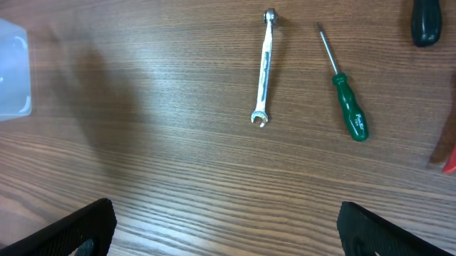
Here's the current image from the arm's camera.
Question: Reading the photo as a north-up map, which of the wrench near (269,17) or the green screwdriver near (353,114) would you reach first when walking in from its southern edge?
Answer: The green screwdriver

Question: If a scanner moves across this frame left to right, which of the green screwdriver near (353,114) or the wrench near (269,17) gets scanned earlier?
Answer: The wrench

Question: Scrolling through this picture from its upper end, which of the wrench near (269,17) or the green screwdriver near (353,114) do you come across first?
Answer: The wrench

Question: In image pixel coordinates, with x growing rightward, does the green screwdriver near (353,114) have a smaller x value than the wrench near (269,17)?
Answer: No

